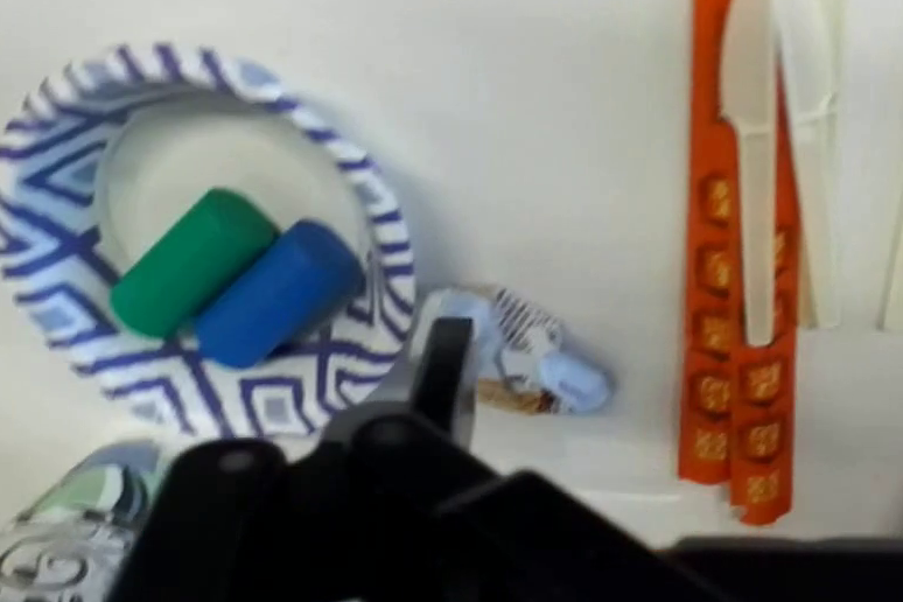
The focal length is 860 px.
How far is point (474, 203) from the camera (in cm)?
31.5
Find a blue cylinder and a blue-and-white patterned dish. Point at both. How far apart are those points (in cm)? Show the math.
Blue cylinder: pixel (303, 279), depth ~ 30.6 cm
Blue-and-white patterned dish: pixel (278, 398), depth ~ 32.7 cm
Difference in the image plane ~ 4.8 cm
Depth difference = 32.7 - 30.6 = 2.1 cm
Straight-line distance = sqrt(difference in the image plane**2 + depth difference**2) = sqrt(4.8**2 + 2.1**2) = 5.2 cm
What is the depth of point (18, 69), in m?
0.309
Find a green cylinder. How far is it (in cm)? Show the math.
Location: (221, 235)
Opposite edges: (129, 327), (252, 204)
Size in pixels = sqrt((252 - 129)**2 + (327 - 204)**2) = 174 px
Physical size ~ 6.6 cm
Depth = focal length * physical size / size in pixels = 860 * 6.6 / 174 = 32.6 cm
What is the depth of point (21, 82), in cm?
31.1
